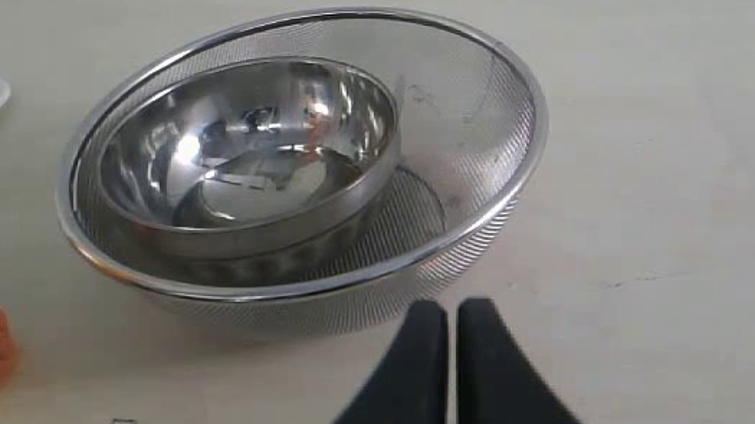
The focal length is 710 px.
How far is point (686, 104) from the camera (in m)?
0.406
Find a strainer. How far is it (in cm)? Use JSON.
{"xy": [475, 131], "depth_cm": 34.7}
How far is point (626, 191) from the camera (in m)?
0.349
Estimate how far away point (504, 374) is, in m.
0.089
